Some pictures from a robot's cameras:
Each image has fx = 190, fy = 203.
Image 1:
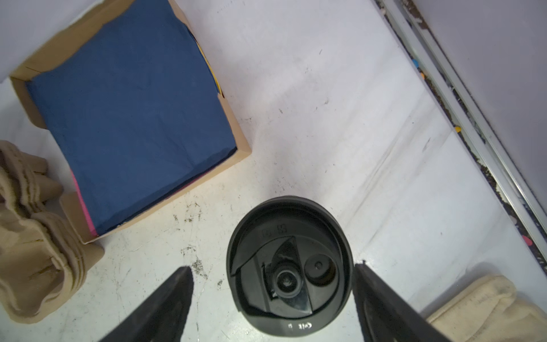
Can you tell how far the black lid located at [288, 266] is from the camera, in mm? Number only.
116
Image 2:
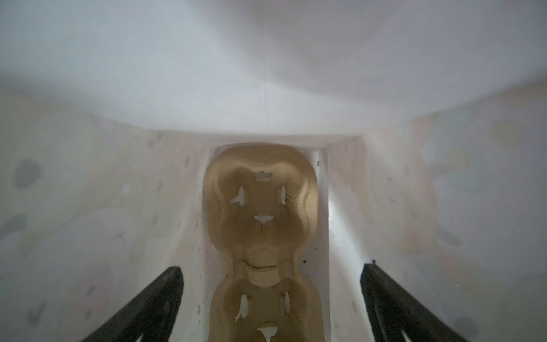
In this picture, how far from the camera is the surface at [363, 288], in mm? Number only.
94
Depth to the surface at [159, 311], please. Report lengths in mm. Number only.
78
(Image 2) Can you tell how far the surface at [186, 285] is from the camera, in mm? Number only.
180
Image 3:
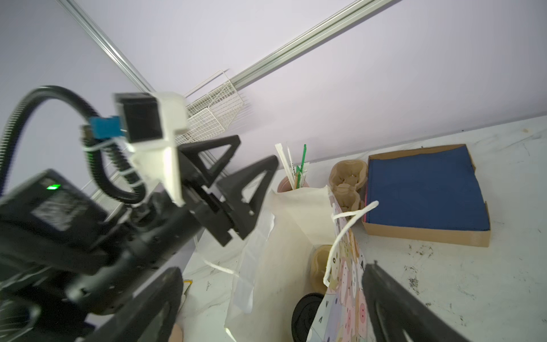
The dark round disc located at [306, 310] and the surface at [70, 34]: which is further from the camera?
surface at [70, 34]
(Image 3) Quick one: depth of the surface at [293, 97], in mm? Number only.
627
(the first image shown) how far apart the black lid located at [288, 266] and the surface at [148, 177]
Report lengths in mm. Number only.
190
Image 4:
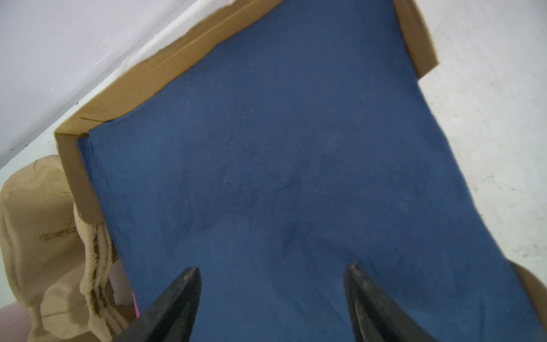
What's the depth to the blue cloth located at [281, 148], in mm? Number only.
140
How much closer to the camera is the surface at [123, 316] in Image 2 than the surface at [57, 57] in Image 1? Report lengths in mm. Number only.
165
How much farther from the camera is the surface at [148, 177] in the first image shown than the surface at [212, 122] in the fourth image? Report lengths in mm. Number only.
66
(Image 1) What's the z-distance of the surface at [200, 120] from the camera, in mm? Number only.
210
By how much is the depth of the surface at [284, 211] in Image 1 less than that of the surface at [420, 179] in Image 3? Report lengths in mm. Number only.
330
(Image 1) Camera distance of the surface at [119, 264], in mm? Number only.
272
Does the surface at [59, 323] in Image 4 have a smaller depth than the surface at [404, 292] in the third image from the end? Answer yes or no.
no
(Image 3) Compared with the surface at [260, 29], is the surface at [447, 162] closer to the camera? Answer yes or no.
yes
